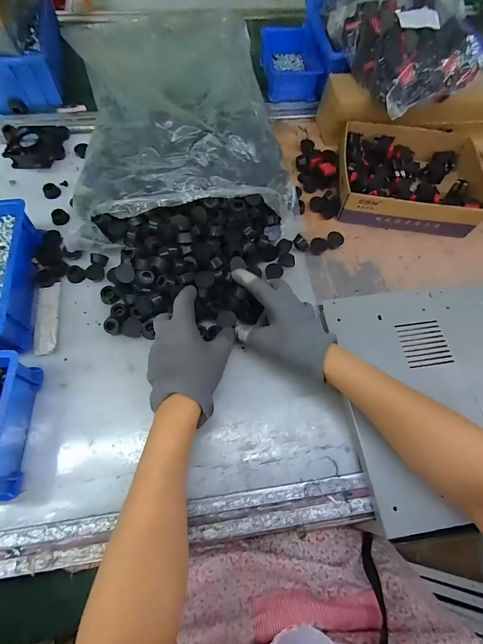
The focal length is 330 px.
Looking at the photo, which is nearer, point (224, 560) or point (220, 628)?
point (220, 628)

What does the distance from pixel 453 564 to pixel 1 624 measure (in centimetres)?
120.5

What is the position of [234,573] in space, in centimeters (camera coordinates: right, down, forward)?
(-0.8, 30.7, 40.1)

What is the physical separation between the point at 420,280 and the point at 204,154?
348 mm

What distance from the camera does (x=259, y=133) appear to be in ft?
1.594

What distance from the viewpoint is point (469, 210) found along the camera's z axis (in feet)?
1.517

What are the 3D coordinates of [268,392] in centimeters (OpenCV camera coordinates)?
(3.4, 8.9, 41.8)

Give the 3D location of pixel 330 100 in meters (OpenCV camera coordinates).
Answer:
(0.145, -0.363, 0.538)

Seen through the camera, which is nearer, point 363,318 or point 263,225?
point 363,318

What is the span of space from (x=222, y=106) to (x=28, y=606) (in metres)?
1.404

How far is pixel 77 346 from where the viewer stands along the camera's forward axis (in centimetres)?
41.7

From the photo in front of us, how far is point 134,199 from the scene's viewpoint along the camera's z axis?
0.418 metres

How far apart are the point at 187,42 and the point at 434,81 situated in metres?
0.409

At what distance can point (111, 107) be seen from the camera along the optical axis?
525 millimetres

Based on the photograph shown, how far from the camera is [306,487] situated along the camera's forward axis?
14.19 inches

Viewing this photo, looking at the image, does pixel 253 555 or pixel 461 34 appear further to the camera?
pixel 461 34

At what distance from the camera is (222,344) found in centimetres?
37.2

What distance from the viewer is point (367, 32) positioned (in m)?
0.491

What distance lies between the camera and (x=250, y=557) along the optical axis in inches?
15.77

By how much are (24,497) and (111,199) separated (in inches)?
14.10

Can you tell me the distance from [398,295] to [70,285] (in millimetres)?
444
